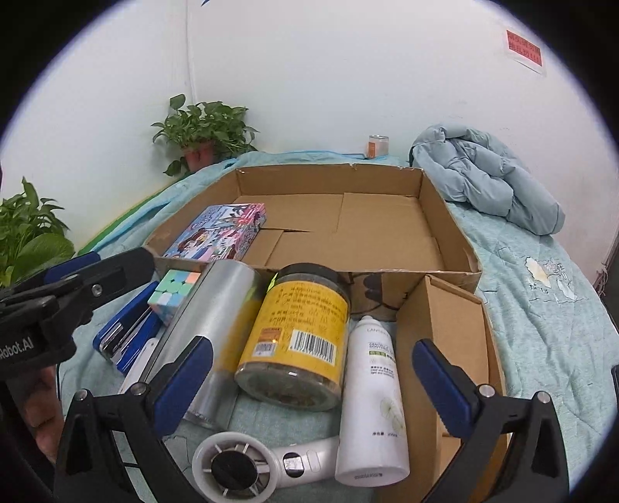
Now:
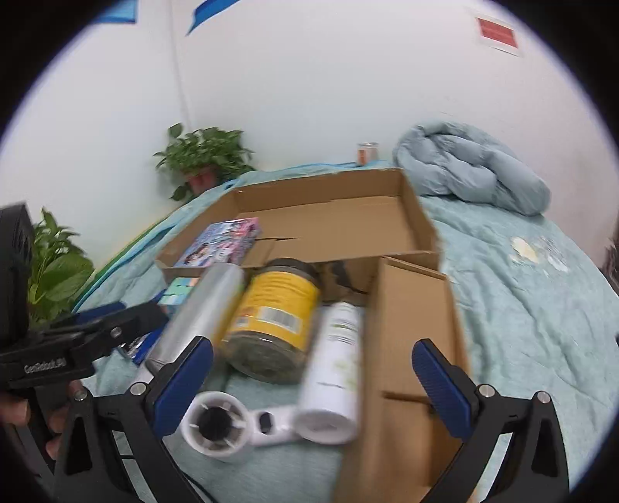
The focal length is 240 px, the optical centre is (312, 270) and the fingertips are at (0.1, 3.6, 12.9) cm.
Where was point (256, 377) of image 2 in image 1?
[270, 402]
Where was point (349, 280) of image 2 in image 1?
[382, 295]
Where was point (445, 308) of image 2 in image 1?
[483, 337]
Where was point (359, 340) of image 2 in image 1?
[396, 369]
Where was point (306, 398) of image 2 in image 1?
[349, 446]
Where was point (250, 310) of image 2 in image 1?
[275, 332]
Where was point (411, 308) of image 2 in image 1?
[454, 337]
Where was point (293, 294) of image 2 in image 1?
[324, 312]
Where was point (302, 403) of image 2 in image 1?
[345, 452]
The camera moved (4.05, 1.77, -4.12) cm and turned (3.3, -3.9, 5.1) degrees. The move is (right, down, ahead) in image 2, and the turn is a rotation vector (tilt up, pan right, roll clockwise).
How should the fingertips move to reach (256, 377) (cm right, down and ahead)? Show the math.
In image 1: (270, 402)
Lens distortion: too large to triangulate
Depth: about 20.6 cm
Right of the camera: about -5.2 cm
Down from the camera: about 10.1 cm
From the fingertips = (right, down, depth) - fingertips = (-5.2, 10.1, 20.6) - (0.1, 3.6, 12.9) = (-5.3, 6.5, 7.7) cm
Would closing now pinch that exact spot? no
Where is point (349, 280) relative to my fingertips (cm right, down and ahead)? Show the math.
In image 1: (382, 295)
Lens distortion: small
Without the rotation = (382, 295) rotated by (-3.3, 3.9, -5.1) degrees = (403, 303)
Shift in x = 403 - 349 = 54 px
Pixels from centre = 403 - 312 = 91 px
Depth = (focal length * move right - pixels from centre * move ahead) / shift = (240 * 4.05 - 91 * (-4.12)) / 54 = (972 - (-374.92)) / 54 = 1346.92 / 54 = 24.9 cm
Right of the camera = (x - centre x) * depth / focal length = (349 - 312) * 24.9 / 240 = 3.8 cm
Down from the camera = (y - centre y) * depth / focal length = (280 - 270) * 24.9 / 240 = 1.0 cm
From the fingertips = (right, down, depth) - fingertips = (3.8, 1.0, 24.9) - (0.1, 3.6, 12.9) = (3.7, -2.6, 12.0) cm
Would closing now pinch that exact spot? no
